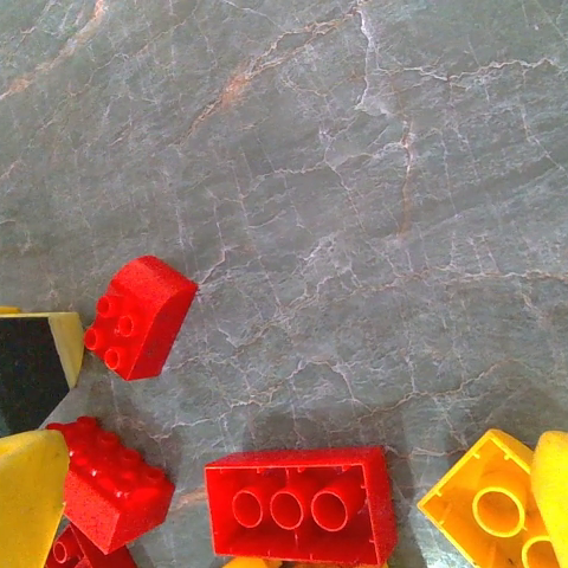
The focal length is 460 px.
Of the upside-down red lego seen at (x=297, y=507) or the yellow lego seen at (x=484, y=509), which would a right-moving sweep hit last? The yellow lego
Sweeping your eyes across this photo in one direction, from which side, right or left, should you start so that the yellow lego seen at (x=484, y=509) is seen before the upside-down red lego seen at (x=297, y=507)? Right
